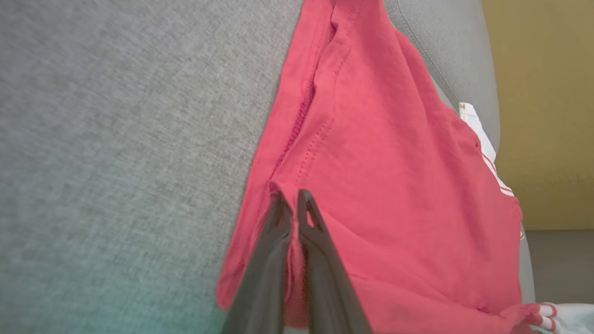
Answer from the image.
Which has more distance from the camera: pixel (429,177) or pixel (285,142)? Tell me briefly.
pixel (429,177)

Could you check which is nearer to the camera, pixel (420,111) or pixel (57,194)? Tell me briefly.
Going with pixel (57,194).

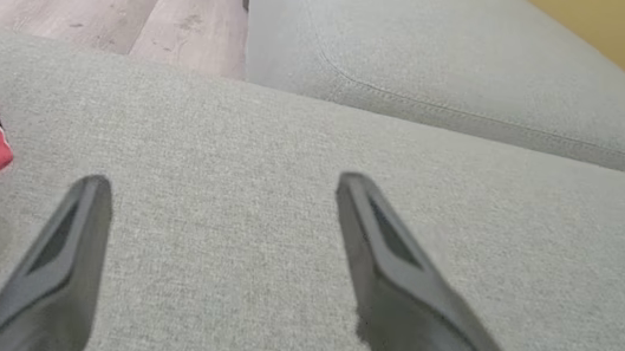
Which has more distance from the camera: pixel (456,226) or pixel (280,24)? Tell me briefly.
pixel (280,24)

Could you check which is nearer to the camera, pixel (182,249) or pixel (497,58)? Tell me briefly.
Going with pixel (182,249).

